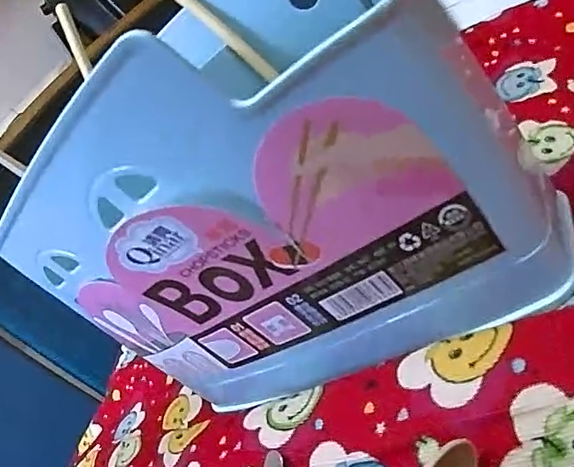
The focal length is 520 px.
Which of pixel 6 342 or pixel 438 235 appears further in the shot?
pixel 6 342

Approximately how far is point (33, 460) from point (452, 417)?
2.042 ft

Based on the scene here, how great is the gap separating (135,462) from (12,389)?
1.373 feet

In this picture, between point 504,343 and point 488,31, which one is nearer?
point 504,343

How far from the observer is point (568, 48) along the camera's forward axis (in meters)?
0.24

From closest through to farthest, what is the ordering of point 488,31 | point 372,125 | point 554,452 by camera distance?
point 554,452 < point 372,125 < point 488,31

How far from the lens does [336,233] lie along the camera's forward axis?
149 millimetres

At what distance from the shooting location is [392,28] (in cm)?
11.4

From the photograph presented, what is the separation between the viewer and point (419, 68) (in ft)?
0.39

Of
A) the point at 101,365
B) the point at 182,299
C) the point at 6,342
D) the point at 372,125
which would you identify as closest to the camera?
the point at 372,125

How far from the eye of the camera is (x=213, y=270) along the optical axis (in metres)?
0.17

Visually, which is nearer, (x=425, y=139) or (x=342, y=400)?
(x=425, y=139)

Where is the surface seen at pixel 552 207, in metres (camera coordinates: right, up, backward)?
(0.086, 0.012, -0.158)

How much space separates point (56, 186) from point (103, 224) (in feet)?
0.07

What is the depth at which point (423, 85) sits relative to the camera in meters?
0.12

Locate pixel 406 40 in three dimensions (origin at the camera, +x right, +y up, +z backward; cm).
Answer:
(2.6, 4.7, -11.6)

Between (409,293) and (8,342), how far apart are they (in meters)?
0.59

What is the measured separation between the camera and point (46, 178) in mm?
158

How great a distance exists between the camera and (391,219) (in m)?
0.14

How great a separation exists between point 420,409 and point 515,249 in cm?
5.5

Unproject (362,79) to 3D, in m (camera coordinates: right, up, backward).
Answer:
(0.016, 0.037, -0.120)

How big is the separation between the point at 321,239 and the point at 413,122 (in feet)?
0.15

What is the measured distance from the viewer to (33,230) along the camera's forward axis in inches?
7.16
